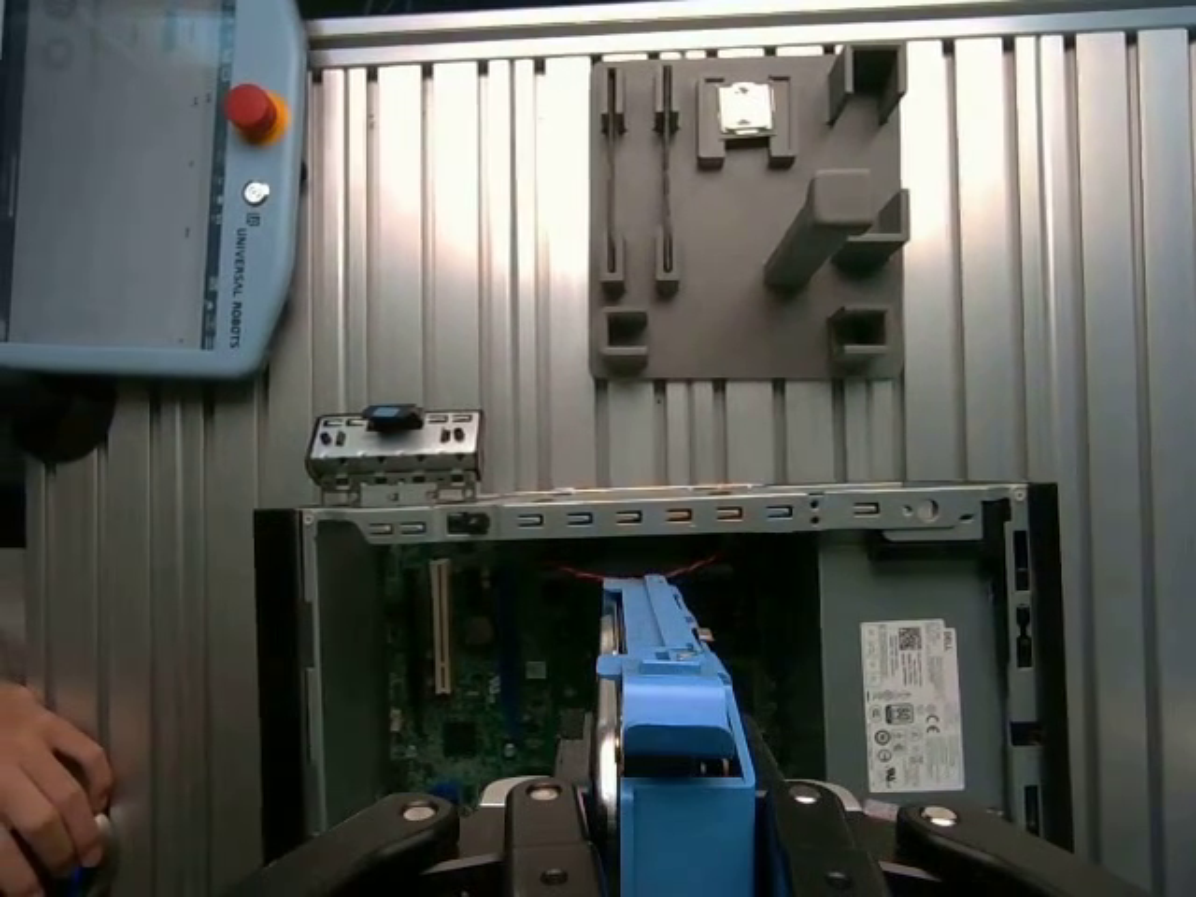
width check, the white label located at (916, 699) vs 2 centimetres: is it wider
yes

Of the two, the white label located at (916, 699) and the teach pendant located at (133, 189), which is closest to the camera?
Looking at the white label located at (916, 699) and the teach pendant located at (133, 189), what sits nearer the lens is the white label.

What is the longest dimension of the white label located at (916, 699) in cm?
The estimated length of the white label located at (916, 699) is 7.7 centimetres.

What's the z-distance of the grey fixture plate located at (748, 208) from the camera in cm?
From the lens, the grey fixture plate located at (748, 208) is about 49.3 centimetres away.

Estimate the real-world distance between the case located at (654, 509) and the teach pendant located at (133, 189). Give it in cm.
A straight line from the case located at (654, 509) to the teach pendant located at (133, 189) would be 43.0 centimetres long.

